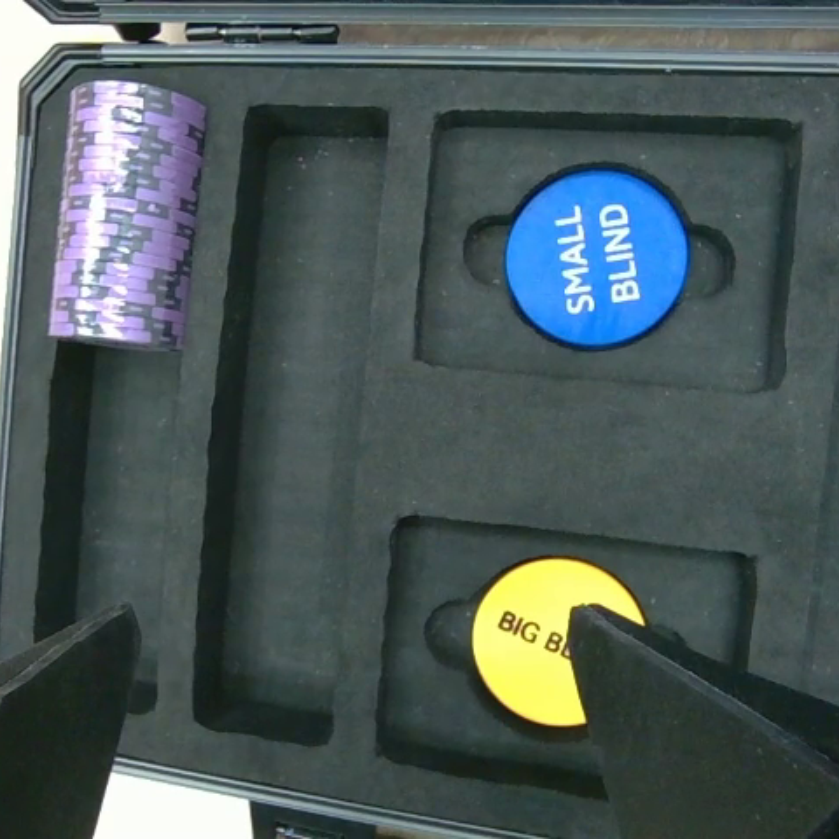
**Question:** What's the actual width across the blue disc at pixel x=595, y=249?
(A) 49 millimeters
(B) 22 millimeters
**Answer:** (A) 49 millimeters

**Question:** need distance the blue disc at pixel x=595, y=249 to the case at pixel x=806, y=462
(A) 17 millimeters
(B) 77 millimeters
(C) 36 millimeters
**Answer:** (B) 77 millimeters

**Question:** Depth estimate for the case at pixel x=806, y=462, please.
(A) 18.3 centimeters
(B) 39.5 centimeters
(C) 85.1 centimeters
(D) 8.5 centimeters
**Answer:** (A) 18.3 centimeters

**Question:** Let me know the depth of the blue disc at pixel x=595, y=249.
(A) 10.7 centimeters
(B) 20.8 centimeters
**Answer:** (B) 20.8 centimeters

